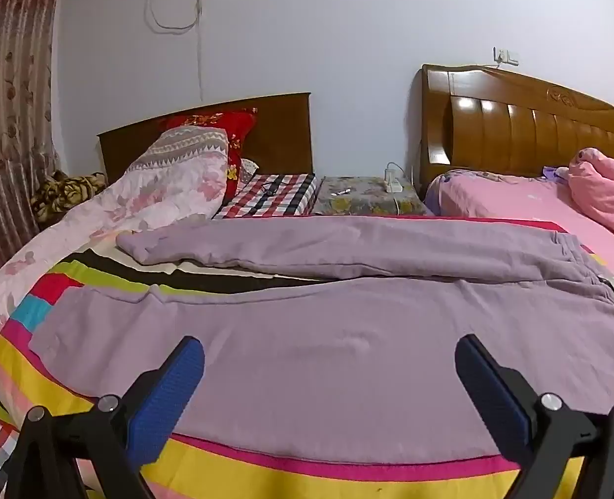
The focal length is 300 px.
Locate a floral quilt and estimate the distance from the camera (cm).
(135, 196), 128 cm

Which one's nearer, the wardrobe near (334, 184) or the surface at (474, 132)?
This image doesn't seem to have a wardrobe in it.

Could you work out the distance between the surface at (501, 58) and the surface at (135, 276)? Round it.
Approx. 195 cm.

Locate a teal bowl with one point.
I don't see a teal bowl.

